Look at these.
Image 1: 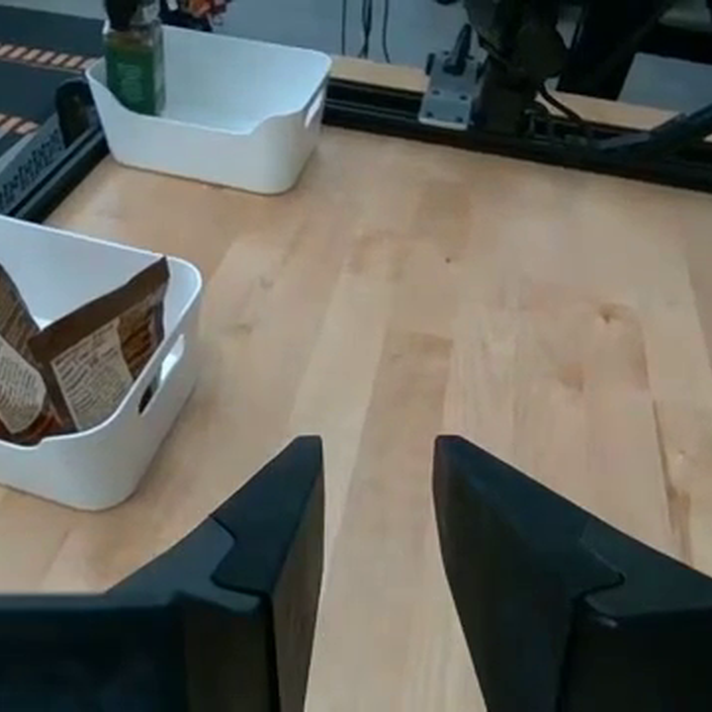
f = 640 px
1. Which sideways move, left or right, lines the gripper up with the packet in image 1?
Left
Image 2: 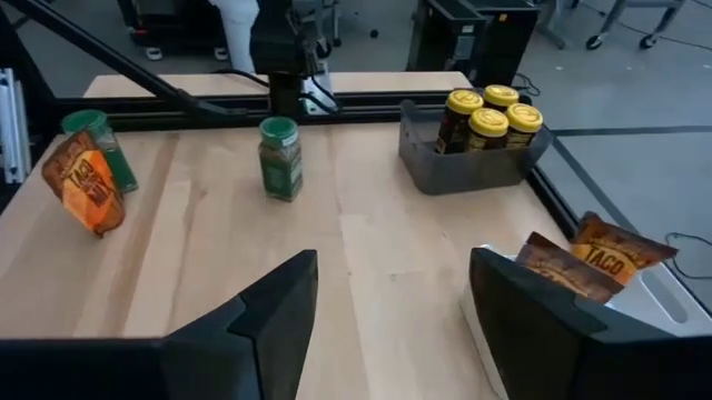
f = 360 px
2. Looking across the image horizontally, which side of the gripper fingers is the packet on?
Left
